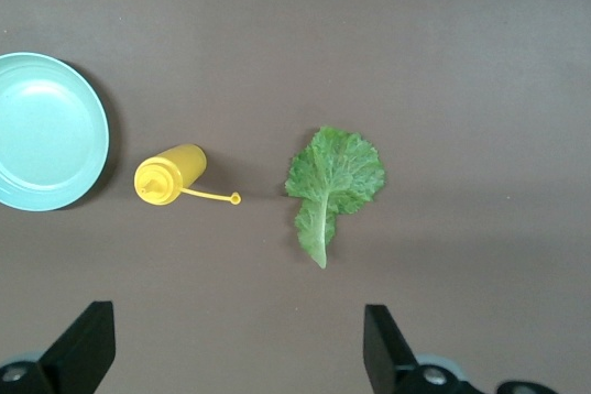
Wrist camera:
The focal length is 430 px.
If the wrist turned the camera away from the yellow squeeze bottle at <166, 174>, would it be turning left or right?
right
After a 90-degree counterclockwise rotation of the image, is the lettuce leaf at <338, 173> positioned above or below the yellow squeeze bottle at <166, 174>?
above
